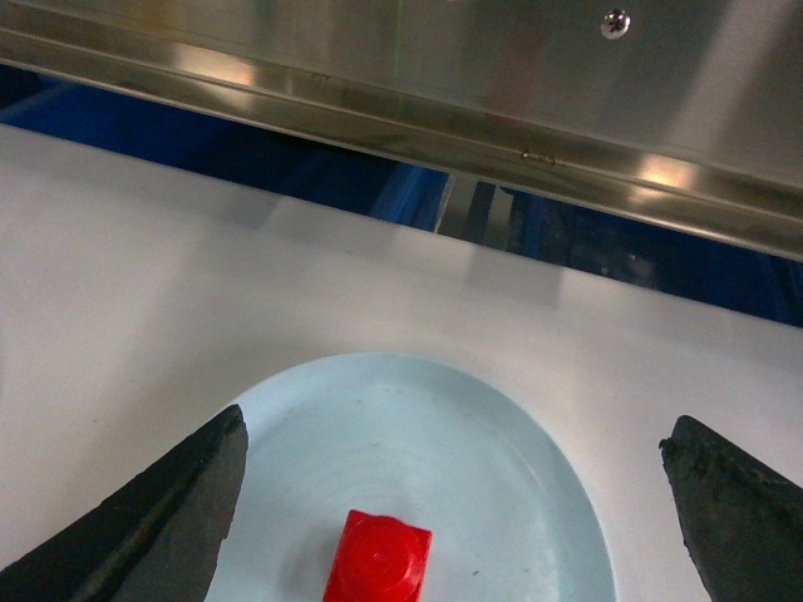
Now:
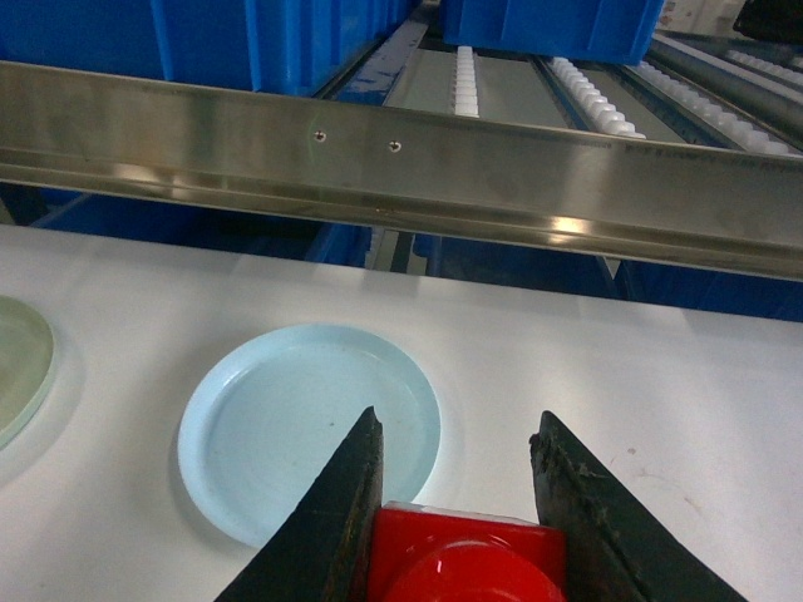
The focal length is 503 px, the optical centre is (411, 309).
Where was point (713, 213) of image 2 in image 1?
out of view
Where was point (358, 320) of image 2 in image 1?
[459, 341]
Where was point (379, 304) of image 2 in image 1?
[495, 313]
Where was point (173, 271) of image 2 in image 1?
[173, 215]
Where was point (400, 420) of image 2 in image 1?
[528, 565]
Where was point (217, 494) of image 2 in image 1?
out of view
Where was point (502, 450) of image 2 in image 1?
out of view
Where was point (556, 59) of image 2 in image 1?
out of view
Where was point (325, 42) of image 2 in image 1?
out of view
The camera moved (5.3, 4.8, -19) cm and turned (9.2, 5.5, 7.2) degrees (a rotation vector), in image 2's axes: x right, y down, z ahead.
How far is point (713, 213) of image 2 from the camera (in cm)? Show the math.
Match in image 1: out of view, so can't triangulate
Estimated depth: about 39.3 cm
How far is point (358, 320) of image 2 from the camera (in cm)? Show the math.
Match in image 1: (459, 341)
Lens distortion: small
Without the rotation = (459, 341) rotated by (-9.2, -5.5, -7.2) degrees = (420, 420)
Shift in y = 420 - 320 = 100 px
Pixels from centre = 420 - 309 = 111 px
Depth = (focal length * move down - pixels from centre * move ahead) / shift = (503 * 4.8 - 111 * (-19)) / 100 = (2414.4 - (-2109)) / 100 = 4523.4 / 100 = 45.2 cm
